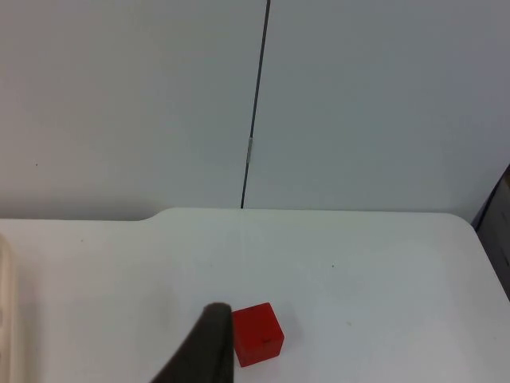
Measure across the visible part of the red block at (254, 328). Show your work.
Physical span ≈ 6.4 cm
Endpoints: (248, 308), (264, 359)
Apparent span = √((264 − 248)² + (359 − 308)²) = 53 px
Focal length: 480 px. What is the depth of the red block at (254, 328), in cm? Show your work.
Depth = focal length × physical span ÷ apparent span = 480 × 6.4 ÷ 53 = 58.0 cm
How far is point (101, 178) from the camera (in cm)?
69.8
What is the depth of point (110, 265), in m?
0.67
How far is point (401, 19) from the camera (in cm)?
54.5
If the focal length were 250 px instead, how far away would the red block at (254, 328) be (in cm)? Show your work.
Depth = focal length × physical span ÷ apparent span = 250 × 6.4 ÷ 53 = 30.2 cm
